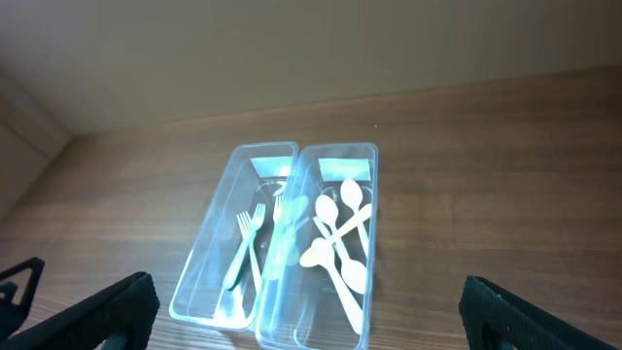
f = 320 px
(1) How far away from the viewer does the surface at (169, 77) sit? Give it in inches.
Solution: 30.8
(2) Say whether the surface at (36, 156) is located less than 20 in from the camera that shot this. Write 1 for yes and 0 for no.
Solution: 0
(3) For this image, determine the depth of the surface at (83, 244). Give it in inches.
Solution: 27.1
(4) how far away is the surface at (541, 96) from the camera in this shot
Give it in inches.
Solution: 23.7
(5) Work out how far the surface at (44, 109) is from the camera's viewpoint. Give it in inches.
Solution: 37.3
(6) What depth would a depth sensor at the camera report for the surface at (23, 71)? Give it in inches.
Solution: 33.1
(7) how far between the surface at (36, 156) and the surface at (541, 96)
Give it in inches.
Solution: 51.3
